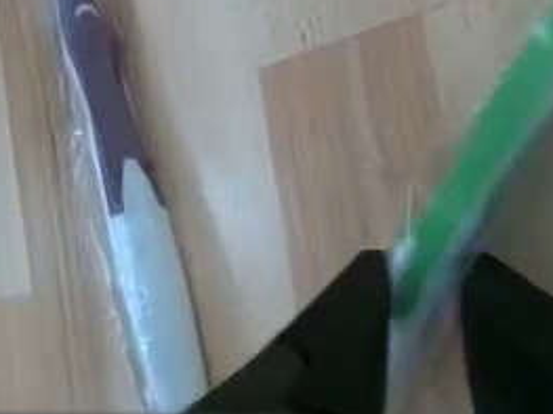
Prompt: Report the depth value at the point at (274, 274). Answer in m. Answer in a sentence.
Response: From the lens, the point at (274, 274) is about 0.14 meters away.

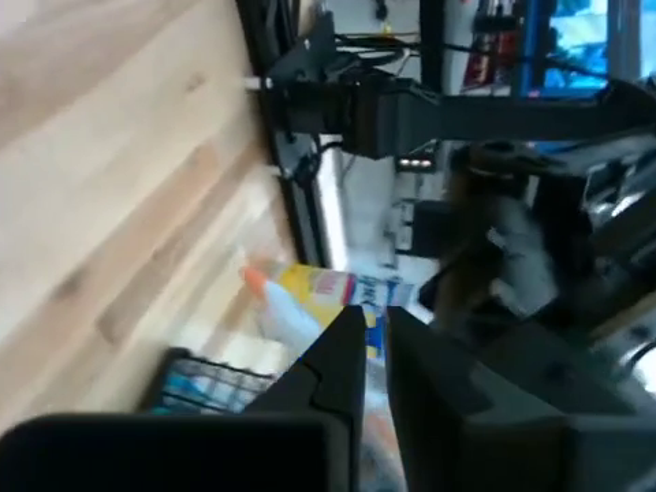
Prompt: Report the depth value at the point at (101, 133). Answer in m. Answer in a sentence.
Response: From the lens, the point at (101, 133) is about 0.30 meters away.

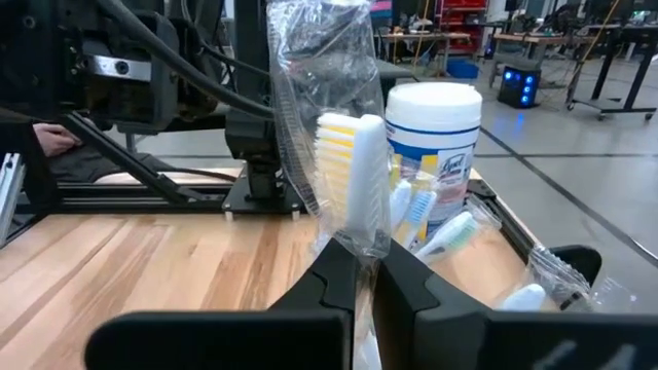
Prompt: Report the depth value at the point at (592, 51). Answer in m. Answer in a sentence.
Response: From the lens, the point at (592, 51) is about 4.31 meters away.

